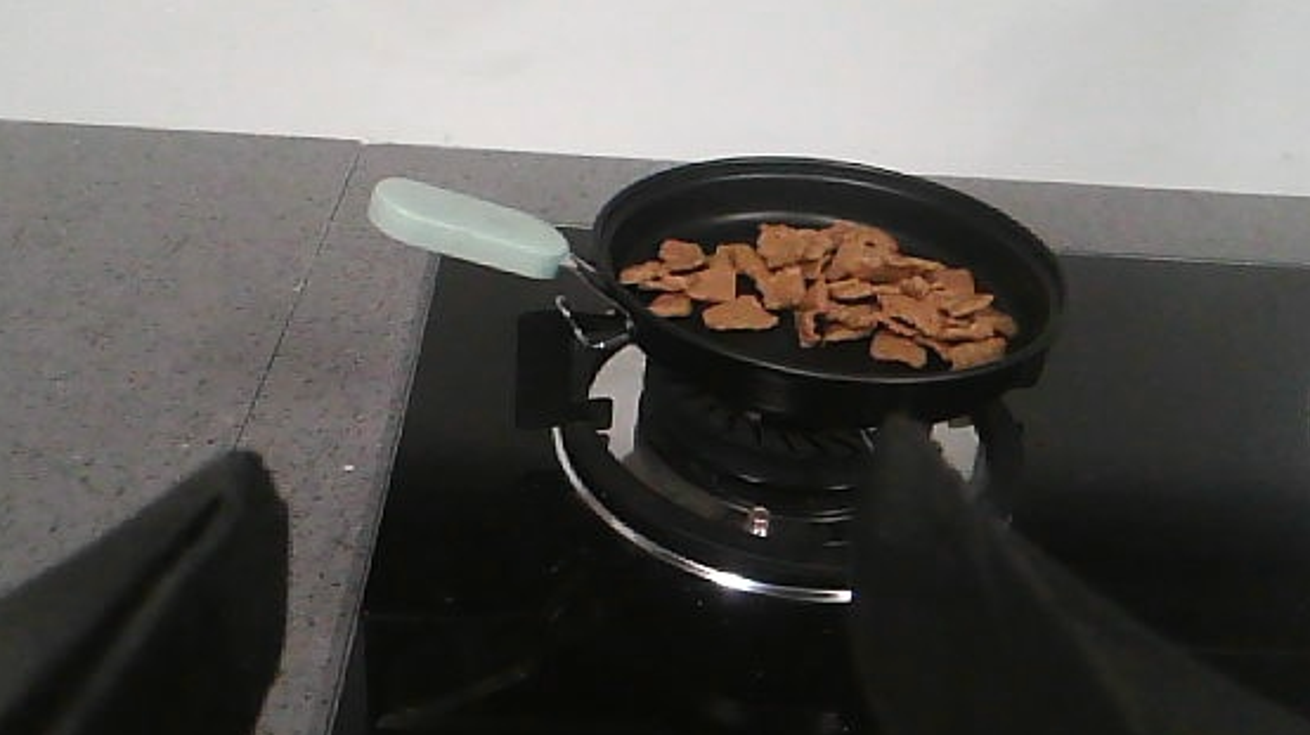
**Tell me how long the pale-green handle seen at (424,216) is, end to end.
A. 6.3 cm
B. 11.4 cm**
A

